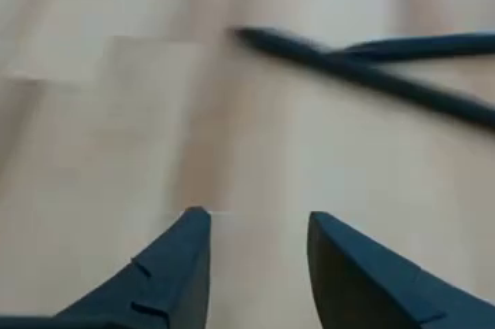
Centering the claw on the dark stick @ (281, 45) means moving it 2.0cm right and 3.2cm up.
The along-axis distance from the fingertips to the dark stick @ (281, 45) works out to 11.7cm.
